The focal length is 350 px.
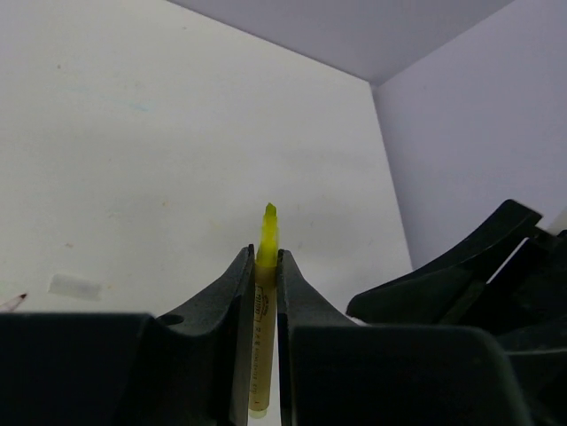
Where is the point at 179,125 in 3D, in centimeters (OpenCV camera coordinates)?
(-13.3, -11.6, 44.7)

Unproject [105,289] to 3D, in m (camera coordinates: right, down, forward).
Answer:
(-0.178, 0.075, 0.347)

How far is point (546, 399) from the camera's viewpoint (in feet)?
0.48

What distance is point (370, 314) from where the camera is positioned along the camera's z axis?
19.4 cm

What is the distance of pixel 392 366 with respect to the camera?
1.26 inches

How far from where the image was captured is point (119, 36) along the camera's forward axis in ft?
1.39

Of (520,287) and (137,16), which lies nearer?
(520,287)

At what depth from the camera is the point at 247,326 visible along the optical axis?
0.11m

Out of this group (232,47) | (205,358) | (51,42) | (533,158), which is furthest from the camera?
(533,158)

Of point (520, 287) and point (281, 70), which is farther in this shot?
point (281, 70)

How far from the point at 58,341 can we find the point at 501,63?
0.77 metres

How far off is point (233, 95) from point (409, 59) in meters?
0.42

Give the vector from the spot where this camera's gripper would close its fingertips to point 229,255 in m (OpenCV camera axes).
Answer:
(-0.062, 0.033, 0.297)

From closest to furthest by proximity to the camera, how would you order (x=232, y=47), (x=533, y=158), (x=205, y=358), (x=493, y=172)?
(x=205, y=358)
(x=232, y=47)
(x=533, y=158)
(x=493, y=172)

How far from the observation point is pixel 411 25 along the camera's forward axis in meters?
0.62

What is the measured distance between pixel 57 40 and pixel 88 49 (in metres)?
0.03

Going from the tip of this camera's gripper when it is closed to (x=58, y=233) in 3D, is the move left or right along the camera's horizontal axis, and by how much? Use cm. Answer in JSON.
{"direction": "left", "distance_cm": 21.0}

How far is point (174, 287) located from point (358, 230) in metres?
0.35

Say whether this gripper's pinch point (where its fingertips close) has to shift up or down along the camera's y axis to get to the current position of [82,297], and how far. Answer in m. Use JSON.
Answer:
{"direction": "down", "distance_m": 0.062}

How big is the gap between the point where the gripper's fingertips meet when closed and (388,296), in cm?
8.3

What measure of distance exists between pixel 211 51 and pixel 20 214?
0.34 metres

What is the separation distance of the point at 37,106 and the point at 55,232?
131mm

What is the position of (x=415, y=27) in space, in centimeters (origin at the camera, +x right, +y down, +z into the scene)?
(24.3, -34.4, 62.9)

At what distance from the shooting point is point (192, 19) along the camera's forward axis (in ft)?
1.66

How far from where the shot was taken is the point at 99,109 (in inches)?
15.22

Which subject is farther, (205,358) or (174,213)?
(174,213)

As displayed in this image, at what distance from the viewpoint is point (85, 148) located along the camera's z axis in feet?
1.20
